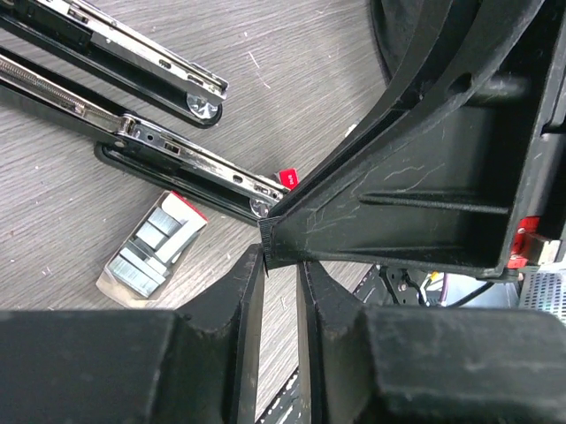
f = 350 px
* **camera depth of the spot at (492, 95):** 11 cm
* **excess range of the spot at (201, 143) relative to the spot at (384, 184):** 16 cm
* **measured depth of the spot at (545, 89):** 10 cm
* **the spot at (275, 301) range from camera:** 32 cm
